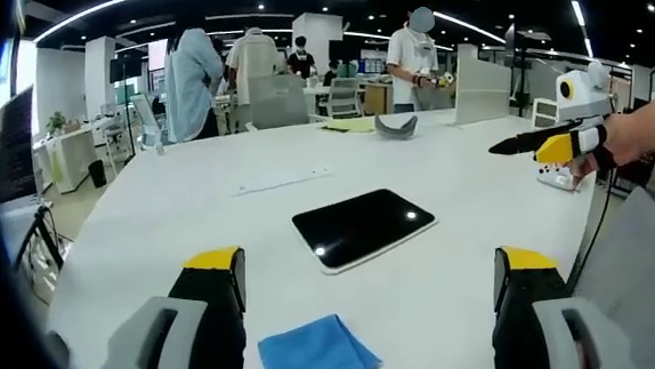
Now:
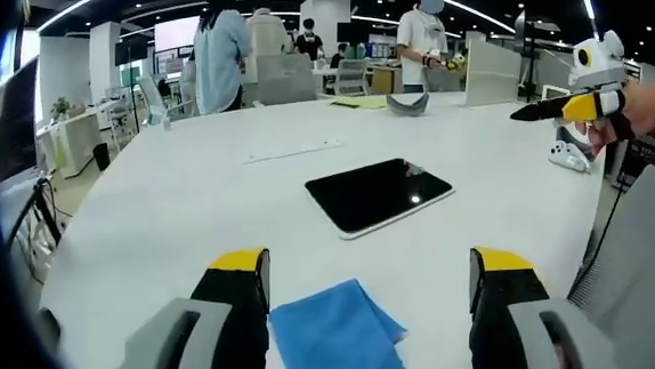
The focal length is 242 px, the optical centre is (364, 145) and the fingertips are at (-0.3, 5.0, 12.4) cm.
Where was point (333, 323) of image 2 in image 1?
[315, 353]
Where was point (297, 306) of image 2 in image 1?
[283, 338]
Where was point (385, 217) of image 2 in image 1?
[367, 252]
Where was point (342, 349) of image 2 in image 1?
out of view
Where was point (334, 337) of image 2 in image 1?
[315, 368]
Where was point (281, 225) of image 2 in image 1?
[268, 259]
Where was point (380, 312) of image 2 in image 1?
[358, 344]
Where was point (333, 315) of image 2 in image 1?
[315, 347]
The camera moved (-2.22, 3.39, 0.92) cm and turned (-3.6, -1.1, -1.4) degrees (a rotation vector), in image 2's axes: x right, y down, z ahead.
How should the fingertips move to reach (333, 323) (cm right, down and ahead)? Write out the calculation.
In image 1: (315, 353)
Lens distortion: too large to triangulate
Depth by eye: about 17.0 cm
Right of the camera: about -2.8 cm
Down from the camera: about 15.8 cm
From the fingertips = (right, down, depth) - fingertips = (-2.8, 15.8, 17.0) - (-0.3, 5.0, 12.4) = (-2.5, 10.8, 4.6) cm
Is that point where the fingertips would close? no
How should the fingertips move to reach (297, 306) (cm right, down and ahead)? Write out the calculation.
In image 1: (283, 338)
Lens distortion: too large to triangulate
Depth by eye: about 18.0 cm
Right of the camera: about -6.2 cm
Down from the camera: about 14.9 cm
From the fingertips = (right, down, depth) - fingertips = (-6.2, 14.9, 18.0) - (-0.3, 5.0, 12.4) = (-5.9, 9.9, 5.6) cm
Is that point where the fingertips would close? no
